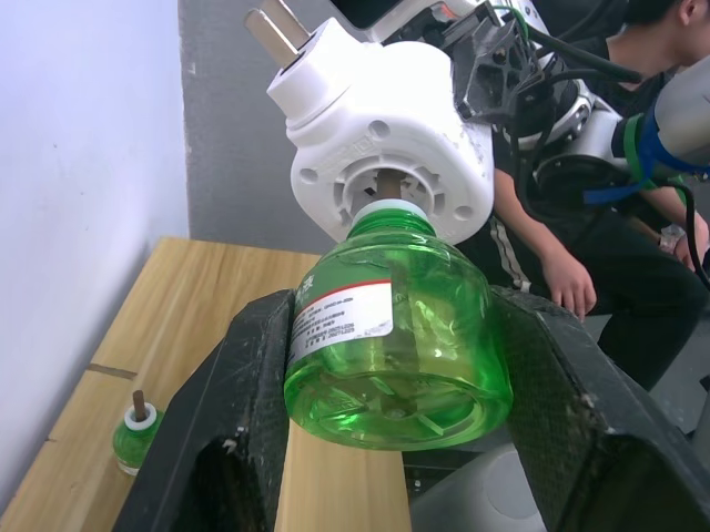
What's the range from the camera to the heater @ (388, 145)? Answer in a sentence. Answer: The picture puts the heater @ (388, 145) at a depth of 11.4 centimetres.
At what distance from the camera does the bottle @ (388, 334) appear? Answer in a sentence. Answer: Along the camera's viewing axis, the bottle @ (388, 334) is 7.2 centimetres out.
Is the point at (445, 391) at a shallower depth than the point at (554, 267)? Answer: Yes
